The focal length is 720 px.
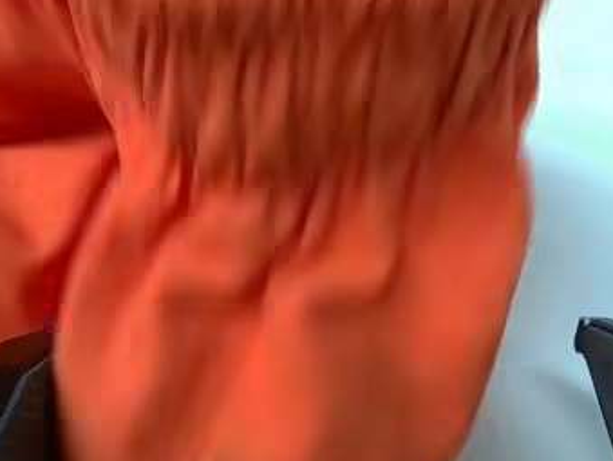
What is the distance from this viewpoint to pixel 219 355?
0.237 ft

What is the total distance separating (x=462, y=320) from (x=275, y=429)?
0.076ft

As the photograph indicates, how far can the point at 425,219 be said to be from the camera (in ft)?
0.248

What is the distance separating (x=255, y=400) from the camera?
0.071 m

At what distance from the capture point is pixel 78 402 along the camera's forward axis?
0.236ft

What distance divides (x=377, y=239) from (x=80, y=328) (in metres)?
0.032

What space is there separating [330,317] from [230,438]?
0.016 metres

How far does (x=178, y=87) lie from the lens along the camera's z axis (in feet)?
0.224

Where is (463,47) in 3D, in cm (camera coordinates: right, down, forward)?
(1.4, -1.6, 6.7)

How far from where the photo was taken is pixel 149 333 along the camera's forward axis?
7.1 cm

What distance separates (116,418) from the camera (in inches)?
2.76

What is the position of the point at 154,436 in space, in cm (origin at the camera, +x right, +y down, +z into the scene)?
(-1.5, 2.1, 7.0)

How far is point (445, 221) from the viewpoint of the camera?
76 mm

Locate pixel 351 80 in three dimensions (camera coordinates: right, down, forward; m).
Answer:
(0.004, -0.014, 0.066)

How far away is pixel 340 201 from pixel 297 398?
20 millimetres

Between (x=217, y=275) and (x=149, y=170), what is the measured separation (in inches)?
0.52

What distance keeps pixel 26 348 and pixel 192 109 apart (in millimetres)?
33

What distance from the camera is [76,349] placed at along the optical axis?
0.239 ft
